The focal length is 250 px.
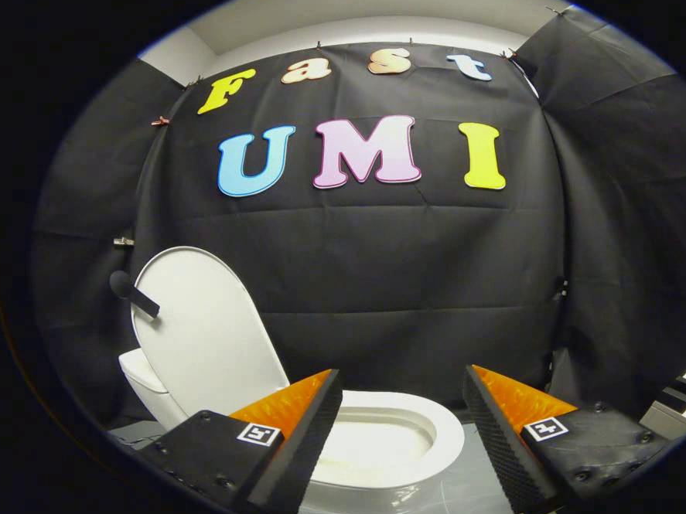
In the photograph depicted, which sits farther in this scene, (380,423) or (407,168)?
(407,168)

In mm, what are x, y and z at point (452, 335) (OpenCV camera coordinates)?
(335, 288, 710)

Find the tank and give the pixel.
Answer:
(140, 376)

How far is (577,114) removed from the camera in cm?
49.7

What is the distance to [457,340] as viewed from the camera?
70.6 cm

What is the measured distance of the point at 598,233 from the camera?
51.5 cm

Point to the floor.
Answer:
(470, 489)

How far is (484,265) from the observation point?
28.02 inches

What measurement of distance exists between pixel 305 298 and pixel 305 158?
1.754ft

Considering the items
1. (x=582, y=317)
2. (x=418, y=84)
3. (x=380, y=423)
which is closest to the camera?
(x=380, y=423)

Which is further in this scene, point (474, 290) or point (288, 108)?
point (288, 108)

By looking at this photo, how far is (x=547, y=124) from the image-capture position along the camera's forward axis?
67.6 centimetres

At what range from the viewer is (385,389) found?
725 millimetres

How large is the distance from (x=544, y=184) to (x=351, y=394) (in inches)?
40.03

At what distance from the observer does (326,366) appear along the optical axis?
753mm

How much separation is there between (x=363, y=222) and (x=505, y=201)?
1.617 feet

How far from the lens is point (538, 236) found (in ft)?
2.250

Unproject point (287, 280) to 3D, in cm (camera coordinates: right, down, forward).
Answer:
(-17.8, 8.3, 78.4)

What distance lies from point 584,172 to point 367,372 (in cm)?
113.2

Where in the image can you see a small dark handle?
(132, 294)
